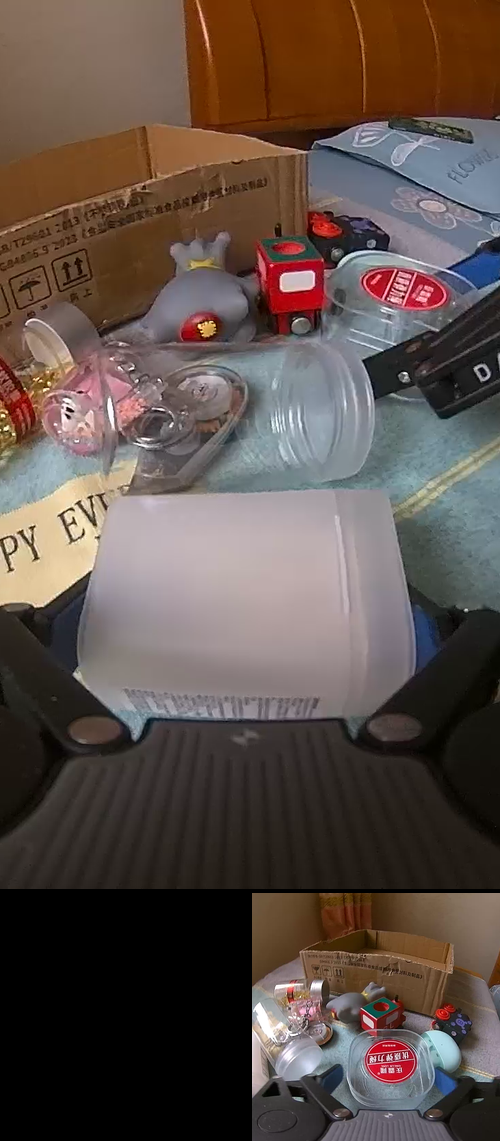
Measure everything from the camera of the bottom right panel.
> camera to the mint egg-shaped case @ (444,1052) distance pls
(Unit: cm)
16.3 cm.
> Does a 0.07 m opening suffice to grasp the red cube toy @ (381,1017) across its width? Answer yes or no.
Yes
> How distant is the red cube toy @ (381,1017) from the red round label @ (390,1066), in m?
Best guess: 0.056 m.
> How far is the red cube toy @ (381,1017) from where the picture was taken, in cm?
I'd estimate 15.8 cm.
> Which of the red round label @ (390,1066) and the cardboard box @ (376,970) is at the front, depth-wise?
Going with the red round label.
